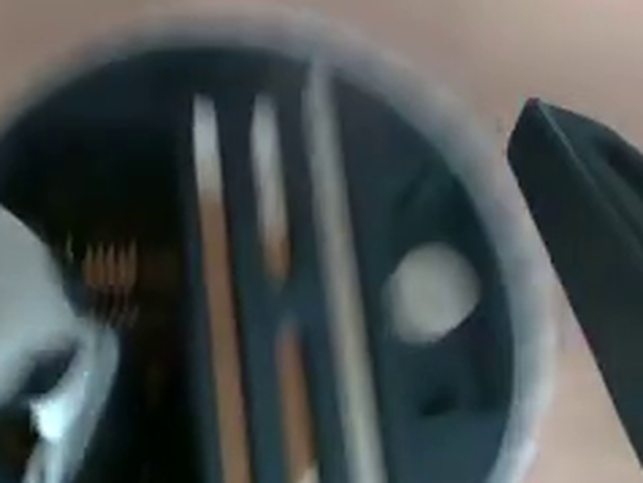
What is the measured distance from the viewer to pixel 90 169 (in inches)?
8.50

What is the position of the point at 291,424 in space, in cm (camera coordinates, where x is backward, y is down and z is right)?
(-20.8, 4.2, -0.8)

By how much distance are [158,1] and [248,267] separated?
278 millimetres

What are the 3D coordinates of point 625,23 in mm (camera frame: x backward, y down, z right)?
(-530, -124, 166)

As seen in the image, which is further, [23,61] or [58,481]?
[23,61]

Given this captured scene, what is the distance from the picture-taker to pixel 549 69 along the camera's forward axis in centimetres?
51.3

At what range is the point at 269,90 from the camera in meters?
0.226

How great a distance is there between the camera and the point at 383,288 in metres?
0.220

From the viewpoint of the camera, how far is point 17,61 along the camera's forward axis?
1.380 feet

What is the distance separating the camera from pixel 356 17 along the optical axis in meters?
0.485

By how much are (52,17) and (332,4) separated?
0.497 ft

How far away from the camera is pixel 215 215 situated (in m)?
0.217

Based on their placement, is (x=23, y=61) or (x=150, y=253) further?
(x=23, y=61)

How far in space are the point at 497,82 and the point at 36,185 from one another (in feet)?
1.114

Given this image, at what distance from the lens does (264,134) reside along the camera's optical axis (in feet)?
0.734

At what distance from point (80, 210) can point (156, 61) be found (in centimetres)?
4.3

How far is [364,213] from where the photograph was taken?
0.223m

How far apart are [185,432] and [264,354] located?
2.6 centimetres

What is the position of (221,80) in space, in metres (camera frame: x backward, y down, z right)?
(-0.224, -0.041, -0.026)

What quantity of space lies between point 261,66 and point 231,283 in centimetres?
5.7
